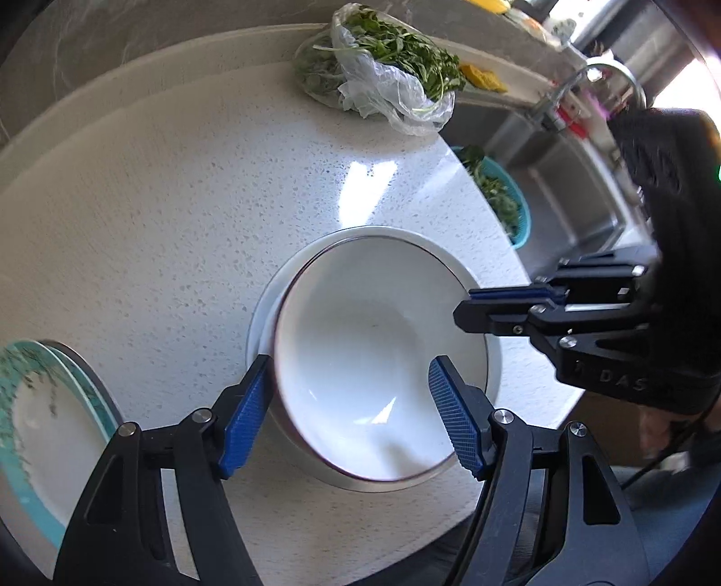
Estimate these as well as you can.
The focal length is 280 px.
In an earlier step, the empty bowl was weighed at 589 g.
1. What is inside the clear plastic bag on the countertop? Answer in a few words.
Leafy green vegetables
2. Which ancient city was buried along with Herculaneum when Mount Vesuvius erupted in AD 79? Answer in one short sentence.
The city was Pompeii.
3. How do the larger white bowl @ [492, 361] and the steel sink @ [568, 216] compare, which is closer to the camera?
The larger white bowl.
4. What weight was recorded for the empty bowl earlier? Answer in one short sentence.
The empty bowl weighed 589 g.
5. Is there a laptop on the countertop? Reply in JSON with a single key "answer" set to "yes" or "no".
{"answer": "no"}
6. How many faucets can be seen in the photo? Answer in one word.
One
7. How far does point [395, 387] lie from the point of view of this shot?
14.3 cm.
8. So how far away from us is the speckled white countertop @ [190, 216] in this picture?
19.5 cm.
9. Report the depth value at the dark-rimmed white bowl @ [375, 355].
14.6 cm.
